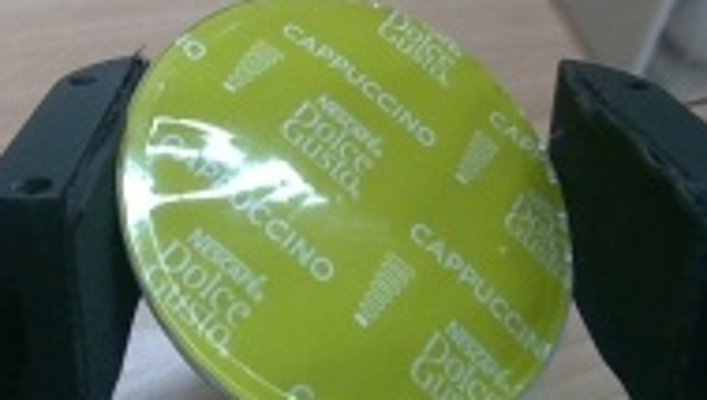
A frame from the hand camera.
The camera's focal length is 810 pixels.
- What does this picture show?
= A shiny green Nescafé Dolce Gusto cappuccino capsule is seen up close between dark gripper jaws, with a light brown surface behind it.
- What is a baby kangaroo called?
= A joey
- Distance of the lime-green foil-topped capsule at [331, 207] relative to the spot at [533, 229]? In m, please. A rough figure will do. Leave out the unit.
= 0.02
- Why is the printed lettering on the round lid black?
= The lettering on the round lid is actually white or pale, not black.
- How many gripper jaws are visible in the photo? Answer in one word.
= Two
